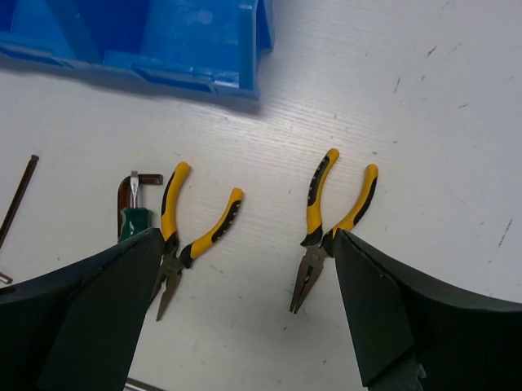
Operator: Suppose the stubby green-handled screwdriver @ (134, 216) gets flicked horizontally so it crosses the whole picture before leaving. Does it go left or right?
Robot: right
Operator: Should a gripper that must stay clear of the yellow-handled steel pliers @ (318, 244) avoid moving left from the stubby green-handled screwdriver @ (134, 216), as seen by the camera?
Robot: no
